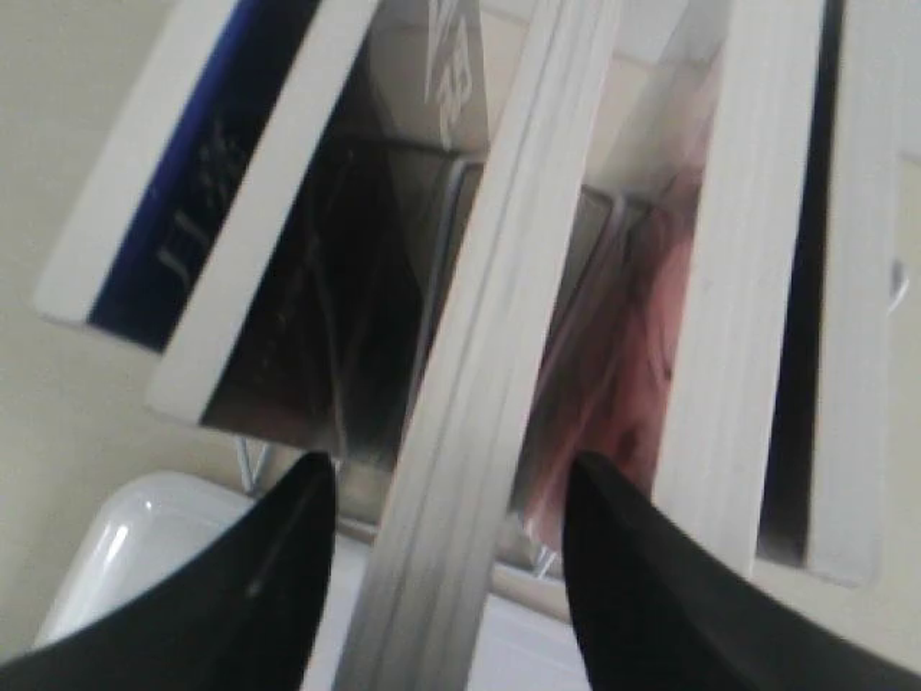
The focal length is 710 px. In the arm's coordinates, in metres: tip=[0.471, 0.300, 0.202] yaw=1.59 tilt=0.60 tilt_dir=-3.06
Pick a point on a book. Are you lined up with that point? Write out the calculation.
Book: pixel (141, 229)
Where the gripper would land, going straight down: (454, 505)
Offset right in the picture ≈ -0.057 m
Offset up in the picture ≈ 0.046 m
Picture right, in the arm's axes = (cos(yaw), sin(yaw)) = (cos(1.59), sin(1.59)) = (-0.019, 1.000)
Picture up, in the arm's axes = (-sin(yaw), cos(yaw)) = (-1.000, -0.019)
Move = offset right × picture right + offset up × picture up = -0.057 × (-0.019, 1.000) + 0.046 × (-1.000, -0.019) = (-0.045, -0.058) m
New position = tip + move = (0.471, 0.300) + (-0.045, -0.058) = (0.426, 0.242) m
Length of the move = √((-0.045)² + (-0.058)²) = 0.073 m
Lined up (within 0.02 m)? 0.073 ≥ 0.02, so no
